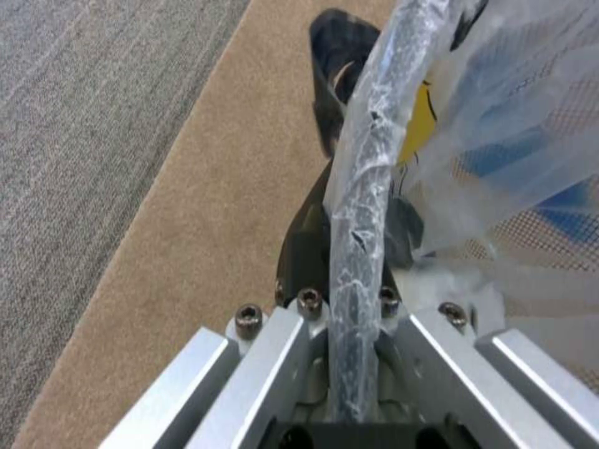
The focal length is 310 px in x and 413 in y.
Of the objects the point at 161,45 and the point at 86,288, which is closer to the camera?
the point at 86,288

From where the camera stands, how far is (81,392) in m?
0.341

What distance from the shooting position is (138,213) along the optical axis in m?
0.422

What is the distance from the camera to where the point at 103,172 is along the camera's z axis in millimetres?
438

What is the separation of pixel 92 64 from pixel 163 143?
0.172m

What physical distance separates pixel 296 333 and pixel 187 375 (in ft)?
0.096

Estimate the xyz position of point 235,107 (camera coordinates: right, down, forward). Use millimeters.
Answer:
(-107, -152, 517)

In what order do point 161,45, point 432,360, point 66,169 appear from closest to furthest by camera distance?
point 432,360
point 66,169
point 161,45

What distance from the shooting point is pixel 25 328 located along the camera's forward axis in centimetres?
35.8

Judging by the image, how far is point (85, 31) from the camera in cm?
52.2

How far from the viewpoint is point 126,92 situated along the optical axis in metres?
0.490

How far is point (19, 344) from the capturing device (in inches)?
13.87

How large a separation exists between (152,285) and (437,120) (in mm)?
362

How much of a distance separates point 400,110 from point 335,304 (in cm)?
5.0

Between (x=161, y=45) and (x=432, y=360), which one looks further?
(x=161, y=45)

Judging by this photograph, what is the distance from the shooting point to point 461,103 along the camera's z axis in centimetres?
17.5

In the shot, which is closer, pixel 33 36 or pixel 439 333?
pixel 439 333

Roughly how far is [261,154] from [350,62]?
0.323m

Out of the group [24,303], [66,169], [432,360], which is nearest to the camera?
[432,360]

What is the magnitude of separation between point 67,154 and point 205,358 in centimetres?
49.0

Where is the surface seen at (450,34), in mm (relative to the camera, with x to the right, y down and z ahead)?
(61, -57, 119)

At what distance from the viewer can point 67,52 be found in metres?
0.499

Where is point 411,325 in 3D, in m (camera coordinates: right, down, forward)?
(0.032, 0.021, 0.086)
